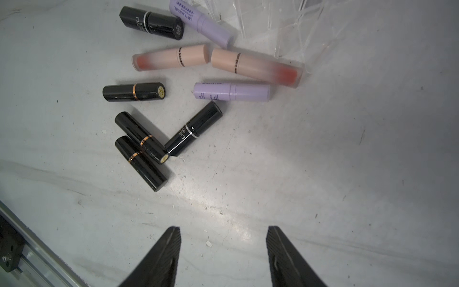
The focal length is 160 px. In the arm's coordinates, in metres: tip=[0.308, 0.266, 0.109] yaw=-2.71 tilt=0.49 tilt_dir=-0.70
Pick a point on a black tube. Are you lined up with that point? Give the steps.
Black tube: pixel (153, 23)
Going straight down, the gripper lands at: (241, 188)
Error right in the image ≈ -0.099 m
Error up in the image ≈ 0.175 m
Image right, in the arm's axes = (cos(yaw), sin(yaw)) = (cos(-2.71), sin(-2.71)) = (-0.908, -0.418)
Image up, in the arm's axes = (-sin(yaw), cos(yaw)) = (0.418, -0.908)
Move = error right * image right + error up * image up = -0.099 * (-0.908, -0.418) + 0.175 * (0.418, -0.908) = (0.163, -0.118) m
Goal = tip + move = (0.308, 0.266) + (0.163, -0.118) = (0.471, 0.148) m
Distance to move = sqrt(0.163^2 + (-0.118)^2) = 0.201 m
Lined up (within 0.02 m)? 0.201 >= 0.02, so no
